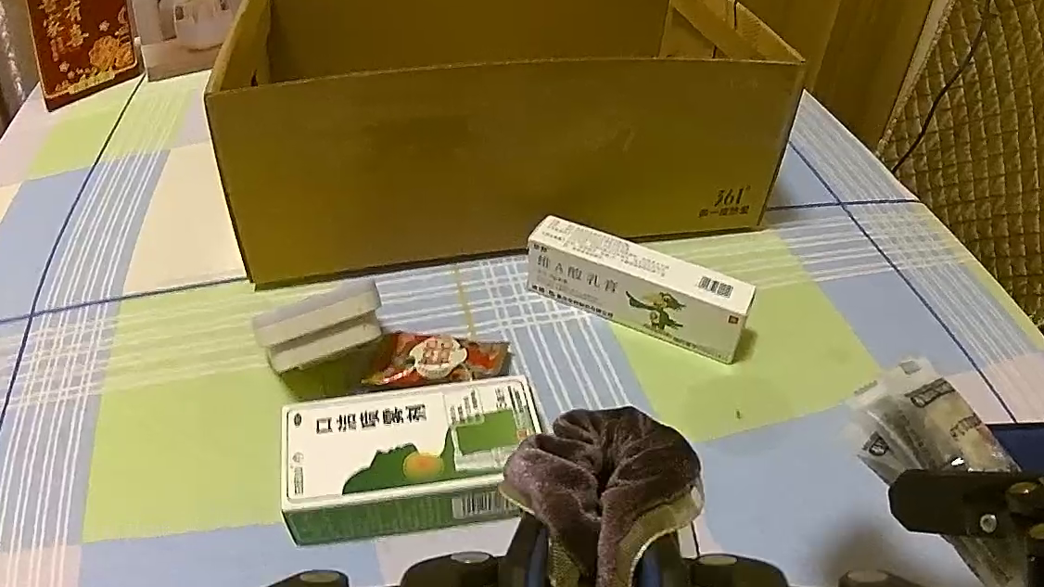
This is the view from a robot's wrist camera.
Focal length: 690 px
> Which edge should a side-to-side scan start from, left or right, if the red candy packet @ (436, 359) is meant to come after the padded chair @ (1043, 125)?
Right.
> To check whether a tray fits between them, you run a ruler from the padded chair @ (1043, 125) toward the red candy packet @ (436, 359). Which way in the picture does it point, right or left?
Left.
